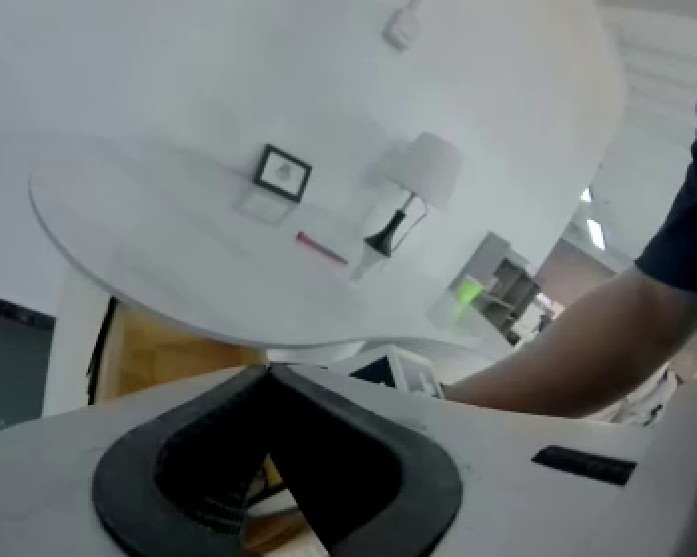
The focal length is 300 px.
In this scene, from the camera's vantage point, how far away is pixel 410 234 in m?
1.19

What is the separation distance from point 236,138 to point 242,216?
0.31 m

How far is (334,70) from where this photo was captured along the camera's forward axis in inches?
26.75

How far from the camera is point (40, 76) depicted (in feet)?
1.07

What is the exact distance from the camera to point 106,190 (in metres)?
0.27

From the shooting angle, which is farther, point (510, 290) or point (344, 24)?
point (510, 290)

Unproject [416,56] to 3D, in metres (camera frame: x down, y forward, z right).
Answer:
(-0.635, 0.770, 0.239)

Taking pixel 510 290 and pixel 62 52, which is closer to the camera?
pixel 62 52

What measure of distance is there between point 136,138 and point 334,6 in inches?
23.60

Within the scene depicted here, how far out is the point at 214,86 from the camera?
21.84 inches

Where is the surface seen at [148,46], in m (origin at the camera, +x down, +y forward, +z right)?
(-0.494, 0.425, -0.403)

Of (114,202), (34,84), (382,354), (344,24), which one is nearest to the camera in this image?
(382,354)

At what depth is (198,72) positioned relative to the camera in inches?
20.37

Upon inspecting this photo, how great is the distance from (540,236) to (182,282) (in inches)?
83.53

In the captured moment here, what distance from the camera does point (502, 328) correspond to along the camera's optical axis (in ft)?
6.58

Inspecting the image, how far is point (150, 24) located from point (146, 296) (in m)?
0.63

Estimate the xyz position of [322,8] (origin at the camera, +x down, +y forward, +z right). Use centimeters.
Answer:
(-65.2, 56.6, -2.2)

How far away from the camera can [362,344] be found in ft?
1.33

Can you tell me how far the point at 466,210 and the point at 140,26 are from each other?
1315 mm

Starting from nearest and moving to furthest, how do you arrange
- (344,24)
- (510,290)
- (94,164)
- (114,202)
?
(114,202) → (94,164) → (344,24) → (510,290)

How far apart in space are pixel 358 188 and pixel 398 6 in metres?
0.55

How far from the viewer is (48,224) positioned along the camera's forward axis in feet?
0.56

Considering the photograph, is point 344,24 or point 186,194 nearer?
point 186,194
